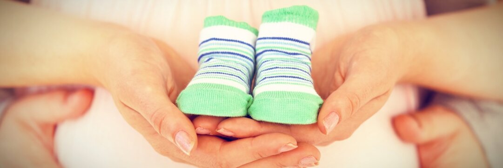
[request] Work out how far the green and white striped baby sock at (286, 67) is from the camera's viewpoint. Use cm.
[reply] 29.1 cm
